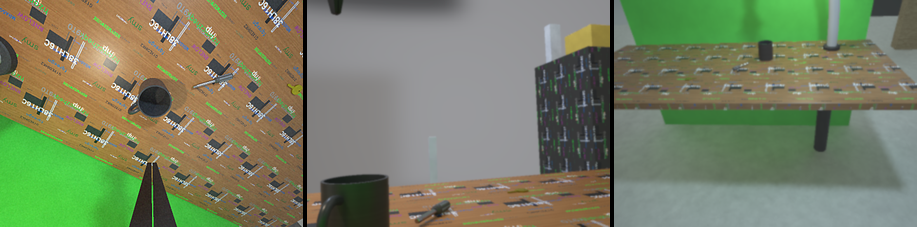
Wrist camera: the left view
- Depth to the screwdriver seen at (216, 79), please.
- Roughly 35.2 cm
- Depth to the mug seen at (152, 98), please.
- Roughly 37.6 cm
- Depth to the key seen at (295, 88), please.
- Roughly 38.3 cm
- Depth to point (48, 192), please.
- Roughly 40.2 cm
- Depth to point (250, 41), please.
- Roughly 33.3 cm
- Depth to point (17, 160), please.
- Roughly 41.7 cm
